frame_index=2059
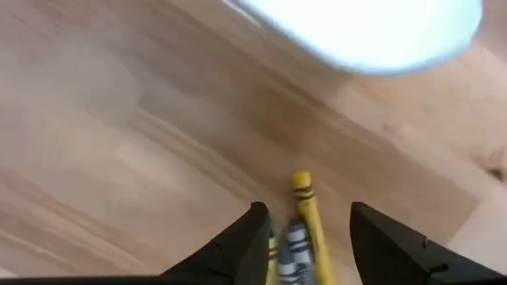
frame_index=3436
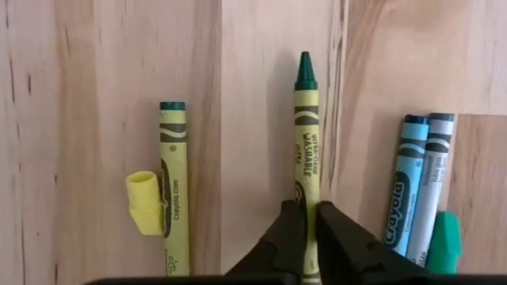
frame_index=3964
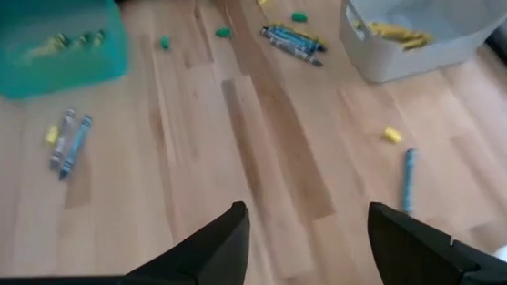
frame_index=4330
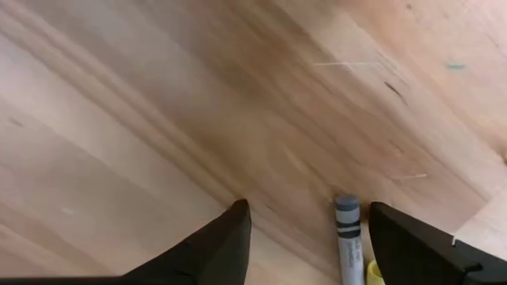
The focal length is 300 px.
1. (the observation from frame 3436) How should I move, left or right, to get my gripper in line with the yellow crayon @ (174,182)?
Left.
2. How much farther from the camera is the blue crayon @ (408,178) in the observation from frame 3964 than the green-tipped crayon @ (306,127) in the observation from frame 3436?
25.8 centimetres.
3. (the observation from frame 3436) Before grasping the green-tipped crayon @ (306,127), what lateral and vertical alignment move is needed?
0.4 centimetres to the left, then 3.2 centimetres up.
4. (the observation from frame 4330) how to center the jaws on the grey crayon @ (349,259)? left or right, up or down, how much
1.3 centimetres to the right, then 1.7 centimetres down.
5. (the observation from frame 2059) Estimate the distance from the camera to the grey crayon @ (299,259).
Approx. 15.2 centimetres.
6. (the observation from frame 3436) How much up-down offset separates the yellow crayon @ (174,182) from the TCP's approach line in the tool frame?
1.4 centimetres up.
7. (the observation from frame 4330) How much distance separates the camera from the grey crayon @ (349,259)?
Approx. 11.1 centimetres.
